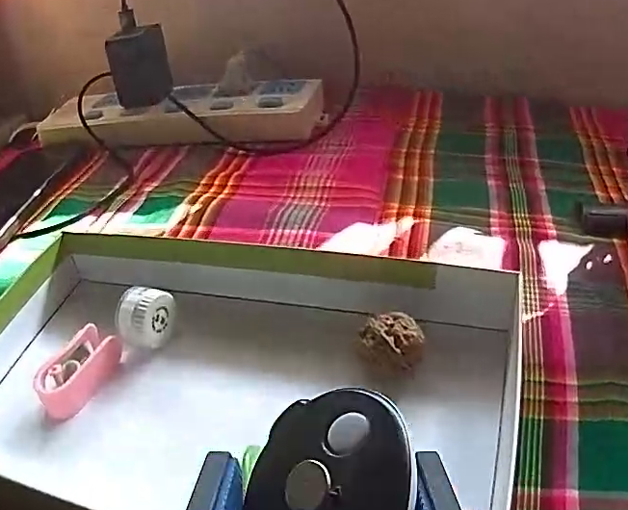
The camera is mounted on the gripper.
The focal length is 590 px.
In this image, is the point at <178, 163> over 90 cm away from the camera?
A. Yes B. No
B. No
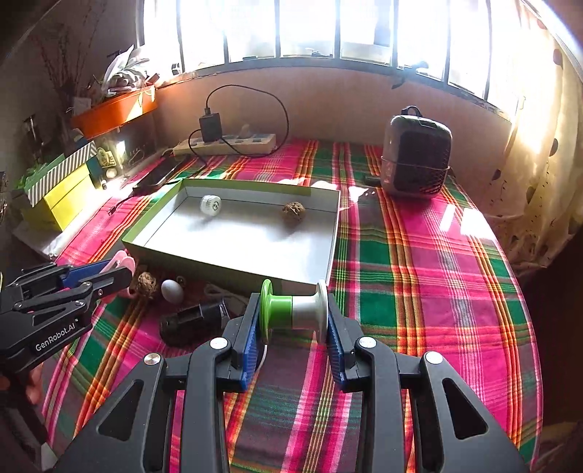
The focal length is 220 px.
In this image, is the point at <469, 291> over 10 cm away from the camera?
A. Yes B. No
A. Yes
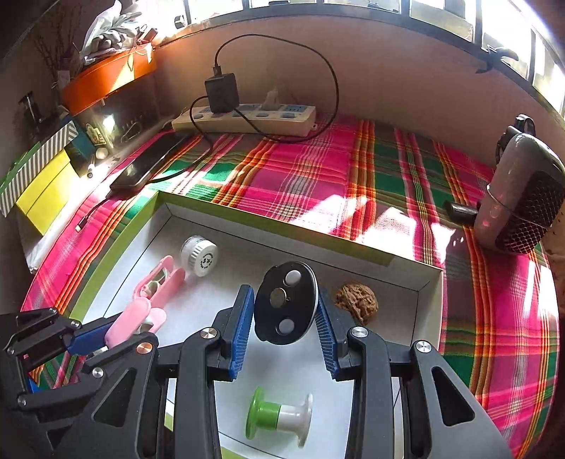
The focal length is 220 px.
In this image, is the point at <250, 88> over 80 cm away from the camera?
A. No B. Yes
A. No
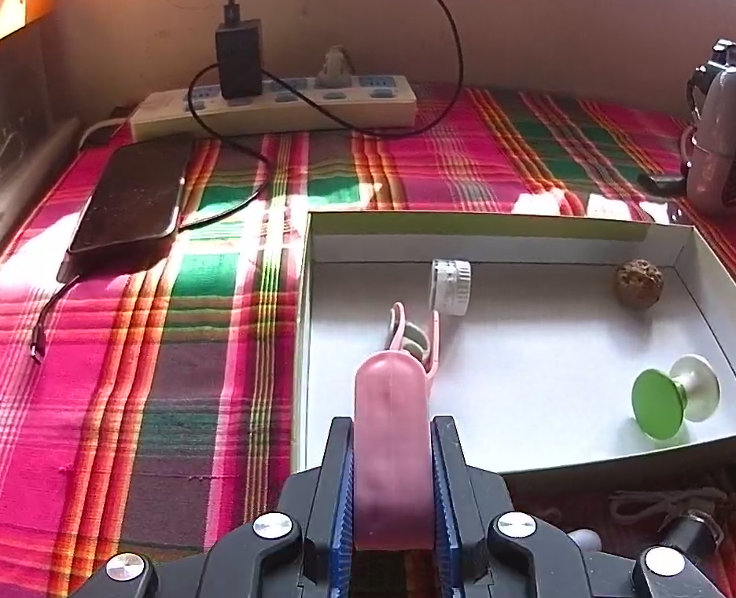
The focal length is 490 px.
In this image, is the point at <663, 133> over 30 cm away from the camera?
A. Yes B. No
A. Yes
